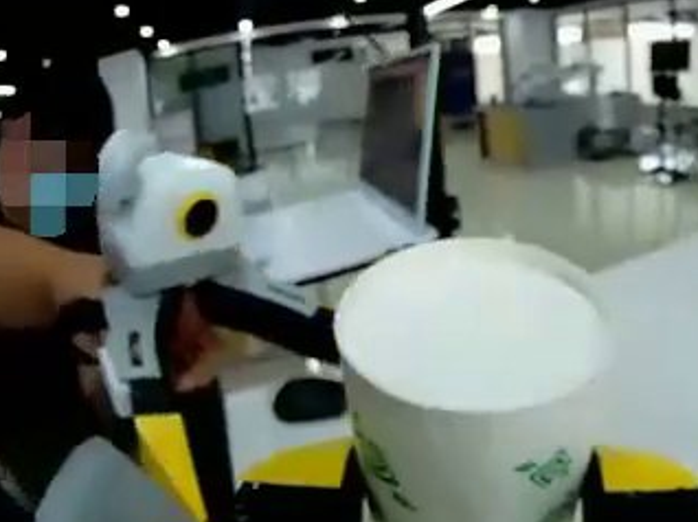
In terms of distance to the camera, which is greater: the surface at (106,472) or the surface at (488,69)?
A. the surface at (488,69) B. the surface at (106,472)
A
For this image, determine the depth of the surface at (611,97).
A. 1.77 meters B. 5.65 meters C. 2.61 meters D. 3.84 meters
B
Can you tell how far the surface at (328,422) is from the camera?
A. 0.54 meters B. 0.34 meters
A
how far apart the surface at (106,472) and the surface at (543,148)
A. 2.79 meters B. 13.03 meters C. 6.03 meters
C
